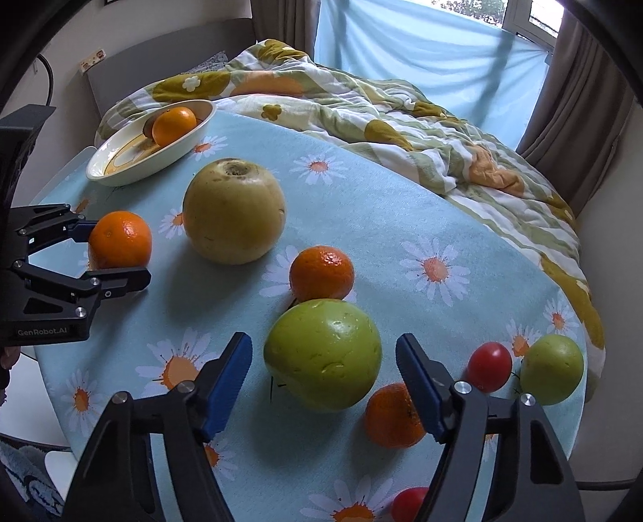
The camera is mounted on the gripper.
sensor-to-point at column 302, row 378 distance	9 centimeters
the green apple at column 323, row 355 observed depth	9 centimeters
the cloth at column 402, row 209 depth	21 centimeters
the big orange at column 120, row 239 depth value	13 centimeters
the point at column 451, row 367 distance from viewpoint	14 centimeters
range to the point at column 408, row 351	10 centimeters
the point at column 409, row 184 z distance from camera	23 centimeters
